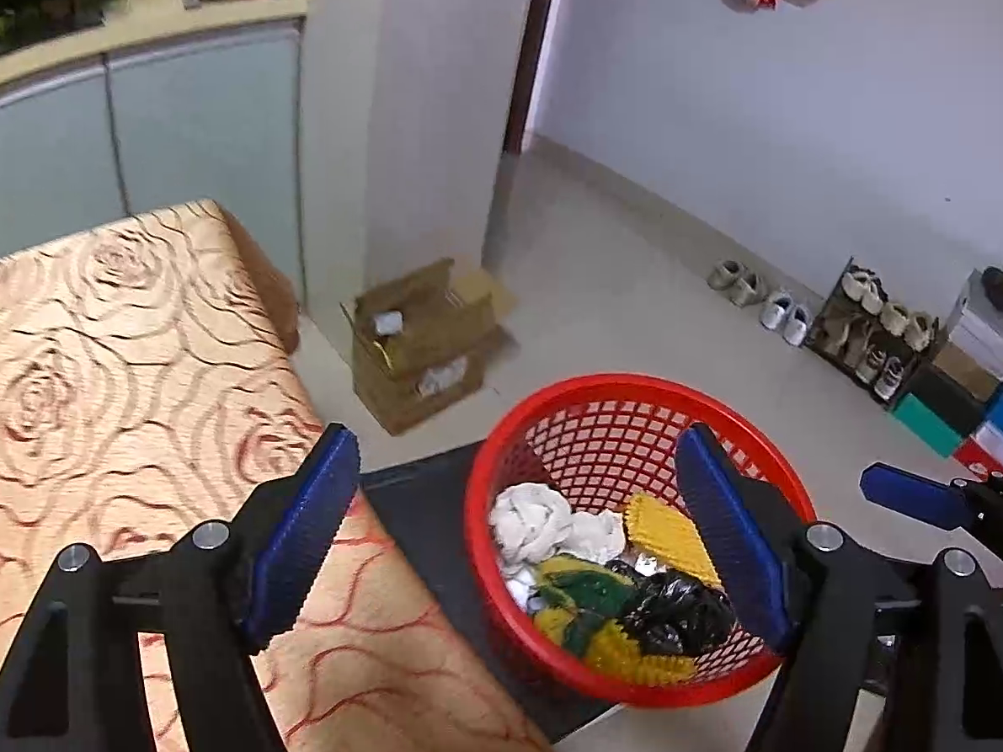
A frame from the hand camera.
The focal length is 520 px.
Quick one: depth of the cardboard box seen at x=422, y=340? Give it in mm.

Approximately 955 millimeters.

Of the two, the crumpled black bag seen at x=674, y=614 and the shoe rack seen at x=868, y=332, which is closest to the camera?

The crumpled black bag, I think.

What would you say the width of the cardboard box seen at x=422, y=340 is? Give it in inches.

Best guess: 14.6 inches.

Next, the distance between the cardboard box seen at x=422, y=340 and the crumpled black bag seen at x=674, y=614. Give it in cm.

Straight line: 76.8 centimeters.

